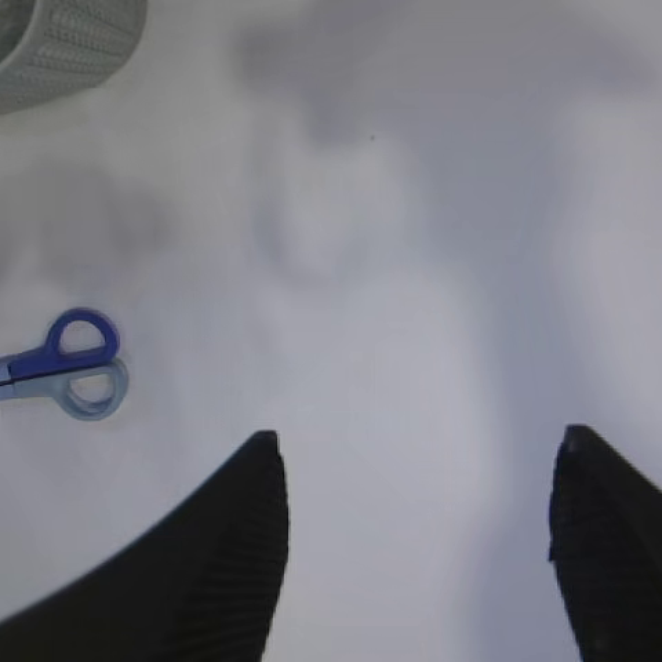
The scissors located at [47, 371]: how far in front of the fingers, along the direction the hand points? 18.6 cm or so.
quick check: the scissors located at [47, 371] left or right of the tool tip Pretty sure it's left.
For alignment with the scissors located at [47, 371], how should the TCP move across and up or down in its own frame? Move 17.1 cm left and 8.9 cm down.
